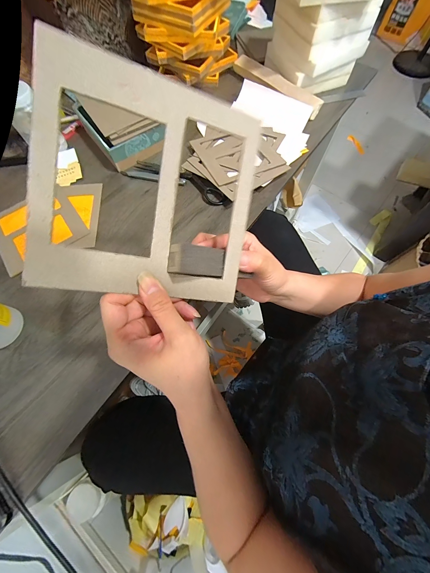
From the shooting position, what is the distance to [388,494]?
0.153 meters

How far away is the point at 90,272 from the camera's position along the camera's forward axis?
18.1 centimetres

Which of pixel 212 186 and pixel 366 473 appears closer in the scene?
pixel 366 473

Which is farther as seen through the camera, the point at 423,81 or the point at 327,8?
the point at 423,81

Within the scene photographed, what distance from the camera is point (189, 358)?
18.5 centimetres

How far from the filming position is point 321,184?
1.450m

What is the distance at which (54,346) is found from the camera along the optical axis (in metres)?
0.401

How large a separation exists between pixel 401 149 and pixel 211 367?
1.922 metres

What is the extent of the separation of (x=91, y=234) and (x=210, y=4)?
575 millimetres

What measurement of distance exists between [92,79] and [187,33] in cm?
56.4

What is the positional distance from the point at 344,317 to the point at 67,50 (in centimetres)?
35.1

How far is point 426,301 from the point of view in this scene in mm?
226

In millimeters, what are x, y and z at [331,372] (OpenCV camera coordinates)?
(130, 96, 259)

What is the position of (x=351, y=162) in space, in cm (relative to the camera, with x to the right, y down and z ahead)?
(91.1, -82.9, 155.1)

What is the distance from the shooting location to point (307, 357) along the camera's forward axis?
29.5 centimetres

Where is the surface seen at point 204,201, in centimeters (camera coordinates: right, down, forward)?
(-2.3, -18.8, 51.4)

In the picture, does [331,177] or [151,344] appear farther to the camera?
[331,177]

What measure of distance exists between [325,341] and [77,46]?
1.157 feet

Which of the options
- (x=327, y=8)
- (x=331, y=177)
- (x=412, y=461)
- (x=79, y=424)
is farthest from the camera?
(x=331, y=177)

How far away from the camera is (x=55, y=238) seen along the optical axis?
0.472 meters

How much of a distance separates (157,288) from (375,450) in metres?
0.211

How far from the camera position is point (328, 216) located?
4.456 ft

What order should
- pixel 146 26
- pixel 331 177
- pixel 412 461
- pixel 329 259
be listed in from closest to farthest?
pixel 412 461 < pixel 146 26 < pixel 329 259 < pixel 331 177
